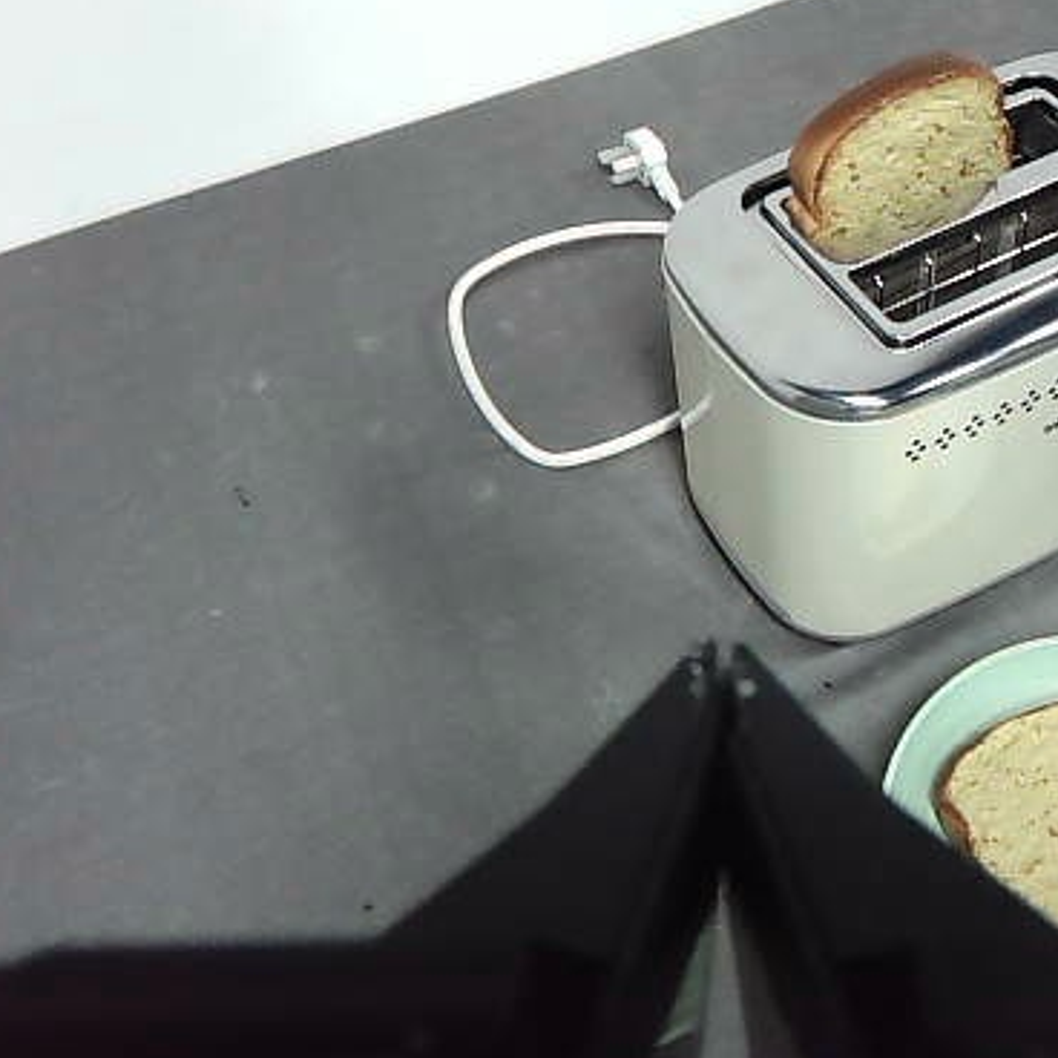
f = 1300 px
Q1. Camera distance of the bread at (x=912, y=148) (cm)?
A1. 53.7 cm.

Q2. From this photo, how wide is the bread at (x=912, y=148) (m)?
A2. 0.066 m.

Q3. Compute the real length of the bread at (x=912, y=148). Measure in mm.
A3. 100 mm.

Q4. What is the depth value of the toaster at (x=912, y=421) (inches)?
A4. 19.1 in.

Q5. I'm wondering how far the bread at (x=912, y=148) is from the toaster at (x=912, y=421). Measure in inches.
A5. 4.9 in.

